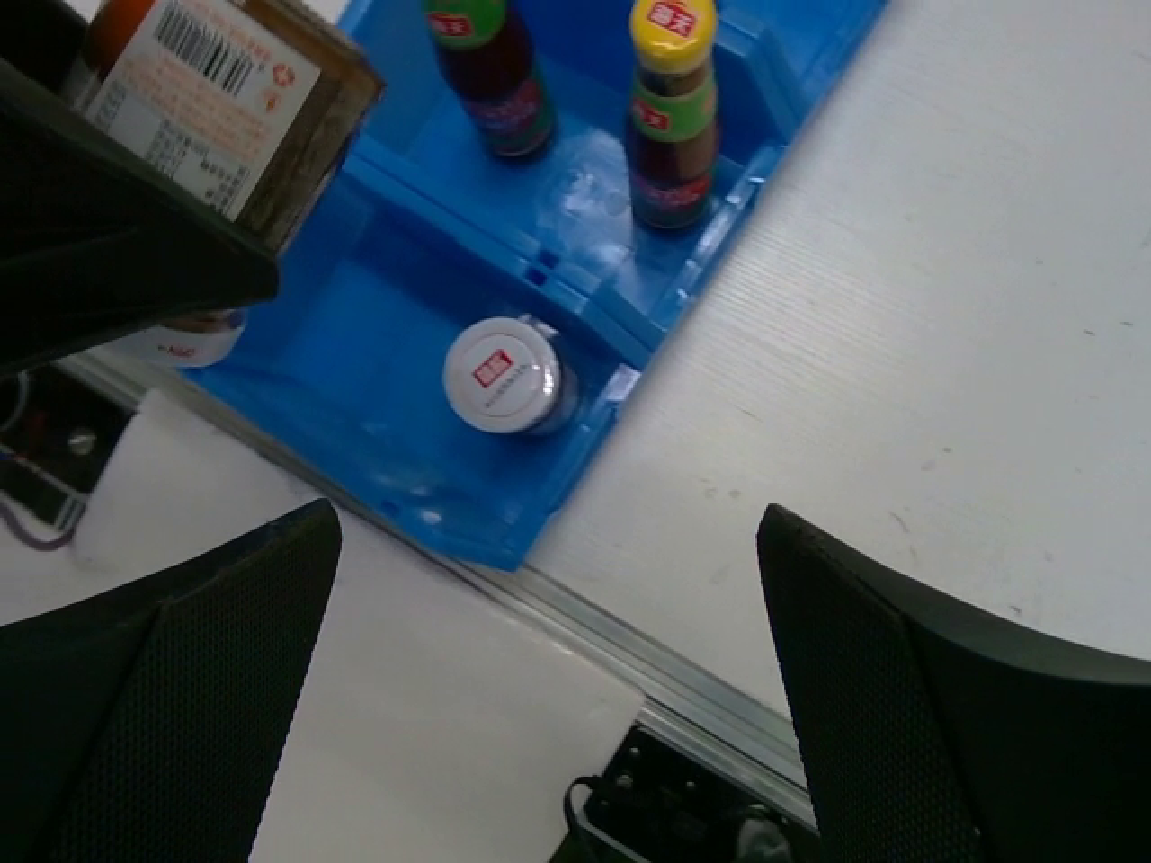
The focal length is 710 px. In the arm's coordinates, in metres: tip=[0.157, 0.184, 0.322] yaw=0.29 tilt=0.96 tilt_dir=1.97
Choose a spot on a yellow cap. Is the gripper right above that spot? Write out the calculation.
Yellow cap: at (673, 31)
Where the gripper would land: (639, 499)
Error right in the picture: about 0.026 m
Error up in the picture: about 0.184 m
Picture right, in the arm's axes = (cos(yaw), sin(yaw)) = (cos(0.29), sin(0.29)) = (0.958, 0.286)
Picture up, in the arm's axes = (-sin(yaw), cos(yaw)) = (-0.286, 0.958)
Move = error right * picture right + error up * picture up = 0.026 * (0.958, 0.286) + 0.184 * (-0.286, 0.958) = (-0.028, 0.184) m
Target = tip + move = (0.157, 0.184) + (-0.028, 0.184) = (0.129, 0.368) m
Distance to move = sqrt((-0.028)^2 + 0.184^2) = 0.186 m
Lined up (within 0.02 m)? 0.186 >= 0.02, so no
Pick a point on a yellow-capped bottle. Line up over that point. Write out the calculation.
Yellow-capped bottle: at (673, 130)
Where the gripper would land: (639, 499)
Error right in the picture: about 0.025 m
Error up in the picture: about 0.174 m
Picture right, in the arm's axes = (cos(yaw), sin(yaw)) = (cos(0.29), sin(0.29)) = (0.958, 0.286)
Picture up, in the arm's axes = (-sin(yaw), cos(yaw)) = (-0.286, 0.958)
Move = error right * picture right + error up * picture up = 0.025 * (0.958, 0.286) + 0.174 * (-0.286, 0.958) = (-0.026, 0.174) m
Target = tip + move = (0.157, 0.184) + (-0.026, 0.174) = (0.131, 0.358) m
Distance to move = sqrt((-0.026)^2 + 0.174^2) = 0.176 m
Already lined up (within 0.02 m)? 0.176 >= 0.02, so no
